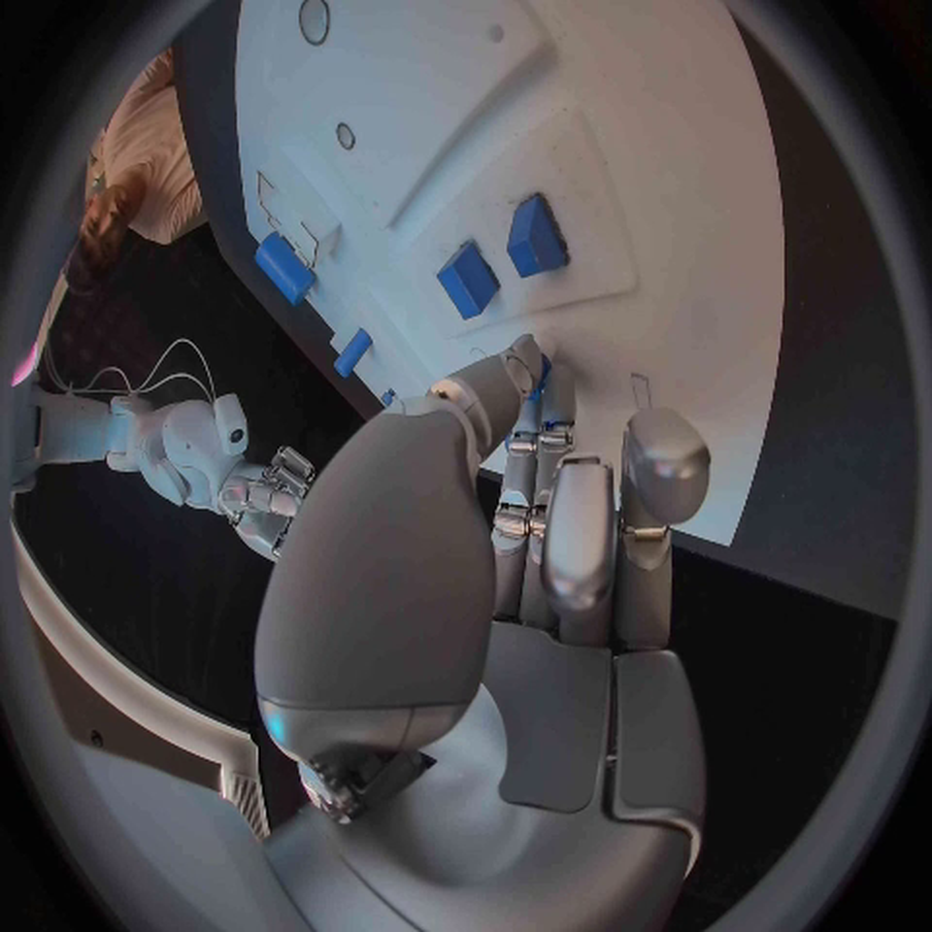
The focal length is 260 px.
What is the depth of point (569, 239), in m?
0.07
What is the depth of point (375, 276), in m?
0.16
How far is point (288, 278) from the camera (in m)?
0.19
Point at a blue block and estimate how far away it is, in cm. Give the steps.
Position in the image: (466, 276)
Edge pixels: (453, 256), (484, 306)
Size in the image = √((484 − 453)² + (306 − 256)²) = 59 px
Actual size ≈ 2.1 cm
Distance from the camera = focal length × actual size ÷ size in the image = 260 × 2.1 ÷ 59 = 9.3 cm
